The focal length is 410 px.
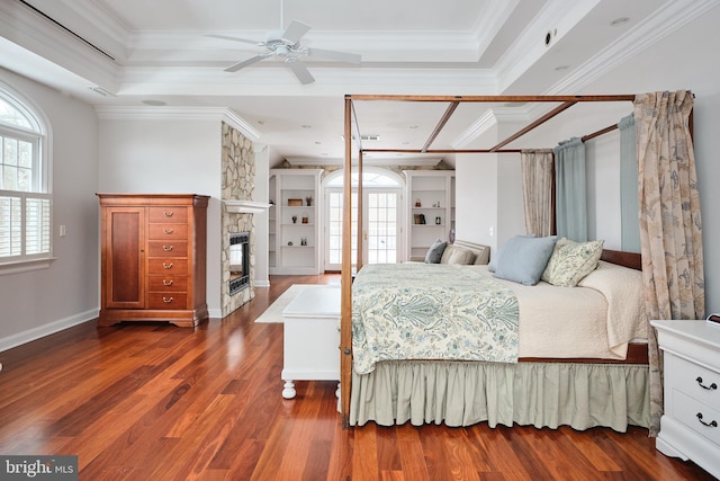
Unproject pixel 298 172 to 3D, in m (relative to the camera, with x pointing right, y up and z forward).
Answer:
(-1.35, 1.49, 8.95)

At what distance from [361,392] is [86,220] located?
4.24m

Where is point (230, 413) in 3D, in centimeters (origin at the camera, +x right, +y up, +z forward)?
(-80, -107, 252)

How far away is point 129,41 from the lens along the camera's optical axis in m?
4.06

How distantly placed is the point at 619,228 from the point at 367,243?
248 inches

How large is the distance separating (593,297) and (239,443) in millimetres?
2160

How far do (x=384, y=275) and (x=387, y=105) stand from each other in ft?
8.17

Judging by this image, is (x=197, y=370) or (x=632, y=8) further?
(x=197, y=370)

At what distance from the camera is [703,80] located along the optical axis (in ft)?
7.84

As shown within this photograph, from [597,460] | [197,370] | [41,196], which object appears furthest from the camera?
[41,196]

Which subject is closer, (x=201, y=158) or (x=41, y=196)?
(x=41, y=196)

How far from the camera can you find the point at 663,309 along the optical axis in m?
2.20

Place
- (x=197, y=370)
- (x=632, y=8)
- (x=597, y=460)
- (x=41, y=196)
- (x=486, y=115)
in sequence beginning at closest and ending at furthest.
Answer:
(x=597, y=460) → (x=632, y=8) → (x=197, y=370) → (x=41, y=196) → (x=486, y=115)

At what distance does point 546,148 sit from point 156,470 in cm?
441

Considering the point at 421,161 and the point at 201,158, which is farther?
the point at 421,161

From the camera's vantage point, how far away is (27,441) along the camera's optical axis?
2.17m

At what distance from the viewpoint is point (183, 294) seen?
4633 millimetres

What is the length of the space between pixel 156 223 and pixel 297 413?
309 cm

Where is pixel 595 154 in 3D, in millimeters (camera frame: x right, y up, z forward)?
(2035, 738, 3508)

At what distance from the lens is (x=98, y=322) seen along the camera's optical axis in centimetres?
464

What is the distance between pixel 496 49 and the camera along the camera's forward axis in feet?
12.6

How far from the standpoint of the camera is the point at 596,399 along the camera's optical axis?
236cm

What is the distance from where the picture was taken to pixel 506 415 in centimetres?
236
